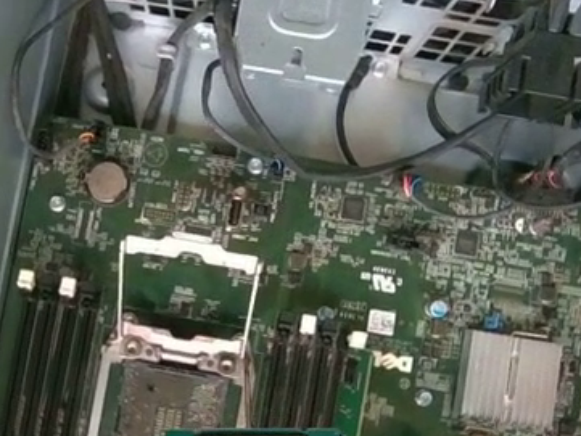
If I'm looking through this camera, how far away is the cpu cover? 12.5 inches.
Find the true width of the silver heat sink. 1.9 inches.
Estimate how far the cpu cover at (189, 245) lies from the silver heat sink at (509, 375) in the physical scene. 6.5 inches.
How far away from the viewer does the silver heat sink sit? 11.9 inches.
